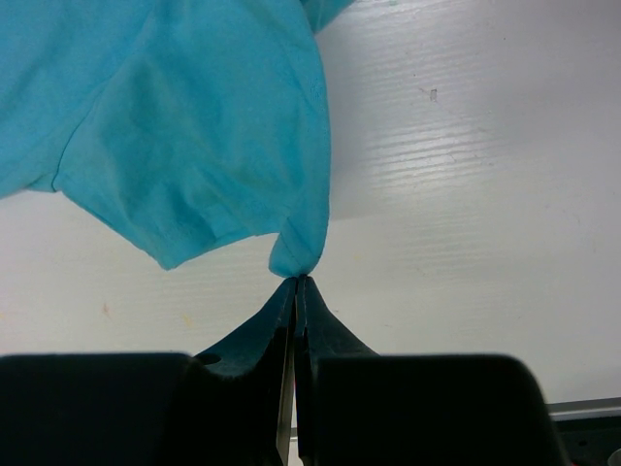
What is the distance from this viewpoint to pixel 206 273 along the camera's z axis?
23.8 centimetres

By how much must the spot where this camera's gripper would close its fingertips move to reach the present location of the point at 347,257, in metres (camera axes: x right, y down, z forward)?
(0.026, -0.006, 0.082)

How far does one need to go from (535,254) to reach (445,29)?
0.14 metres

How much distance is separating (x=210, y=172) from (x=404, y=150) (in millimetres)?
101

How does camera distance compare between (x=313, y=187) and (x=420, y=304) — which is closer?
(x=313, y=187)

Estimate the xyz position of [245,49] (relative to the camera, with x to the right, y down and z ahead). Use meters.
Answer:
(-0.029, -0.081, 0.165)

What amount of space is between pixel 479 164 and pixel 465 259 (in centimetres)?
5.9

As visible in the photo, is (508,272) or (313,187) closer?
(313,187)

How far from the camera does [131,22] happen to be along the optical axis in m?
0.17

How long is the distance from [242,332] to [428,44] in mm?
158

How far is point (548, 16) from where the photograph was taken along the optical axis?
0.17 meters

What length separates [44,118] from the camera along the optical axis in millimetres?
191

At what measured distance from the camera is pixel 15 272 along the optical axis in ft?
0.79

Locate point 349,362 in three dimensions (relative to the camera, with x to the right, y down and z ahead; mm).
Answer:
(3, 11, 33)

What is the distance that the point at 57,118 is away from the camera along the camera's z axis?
19.0 centimetres

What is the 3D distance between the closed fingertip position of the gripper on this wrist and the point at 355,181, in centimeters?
8.2

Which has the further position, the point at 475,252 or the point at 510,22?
the point at 475,252

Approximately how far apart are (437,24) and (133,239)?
19.0 centimetres

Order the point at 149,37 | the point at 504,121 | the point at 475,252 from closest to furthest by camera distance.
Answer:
the point at 149,37 < the point at 504,121 < the point at 475,252

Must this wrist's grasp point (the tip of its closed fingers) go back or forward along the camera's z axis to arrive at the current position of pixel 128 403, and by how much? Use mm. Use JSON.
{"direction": "back", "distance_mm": 119}

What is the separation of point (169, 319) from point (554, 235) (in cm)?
24.6

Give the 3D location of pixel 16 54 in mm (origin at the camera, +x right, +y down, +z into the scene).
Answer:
(-138, -84, 177)

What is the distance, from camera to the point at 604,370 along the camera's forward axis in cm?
27.0

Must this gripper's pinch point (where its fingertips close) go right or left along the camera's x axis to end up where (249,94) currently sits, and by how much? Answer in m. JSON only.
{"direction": "left", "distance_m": 0.023}

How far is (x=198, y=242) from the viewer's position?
0.703 feet

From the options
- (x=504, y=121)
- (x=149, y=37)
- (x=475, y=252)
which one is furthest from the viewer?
(x=475, y=252)

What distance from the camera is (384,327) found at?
0.837 ft
